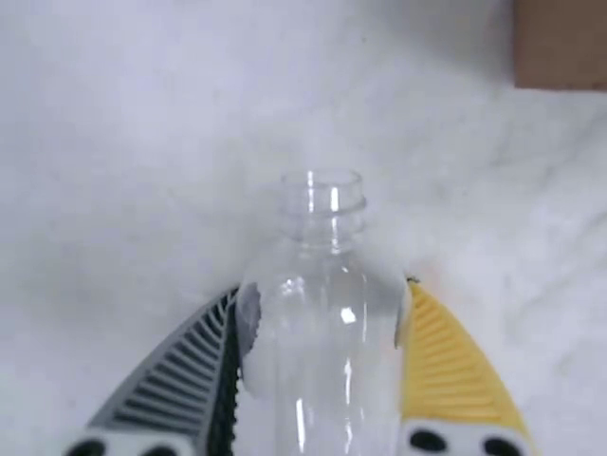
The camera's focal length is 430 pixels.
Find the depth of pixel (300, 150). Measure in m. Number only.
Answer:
0.114
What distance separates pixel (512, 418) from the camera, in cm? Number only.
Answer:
8.8
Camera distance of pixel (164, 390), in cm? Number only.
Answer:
9.6
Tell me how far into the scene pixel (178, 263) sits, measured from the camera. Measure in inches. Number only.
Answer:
4.9
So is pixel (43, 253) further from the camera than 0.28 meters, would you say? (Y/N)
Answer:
N
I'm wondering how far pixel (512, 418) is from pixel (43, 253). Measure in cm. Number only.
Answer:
12.8
